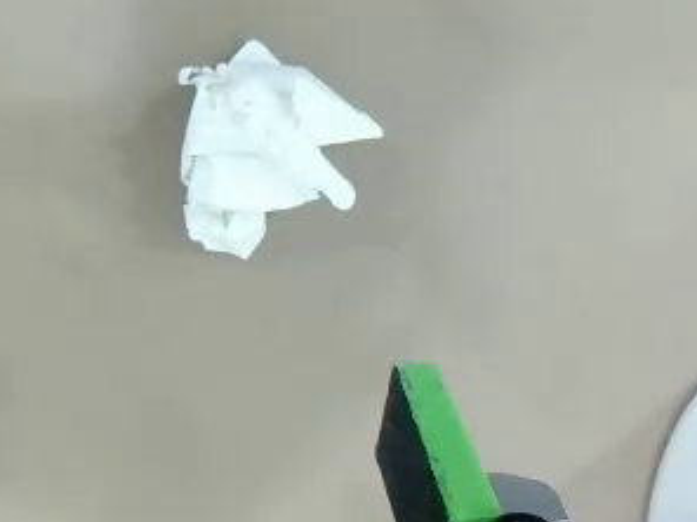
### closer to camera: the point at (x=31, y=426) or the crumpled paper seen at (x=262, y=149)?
crumpled paper seen at (x=262, y=149)

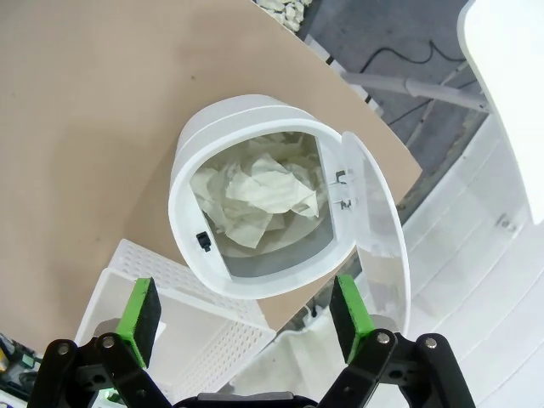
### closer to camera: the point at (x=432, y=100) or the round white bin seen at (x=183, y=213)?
round white bin seen at (x=183, y=213)

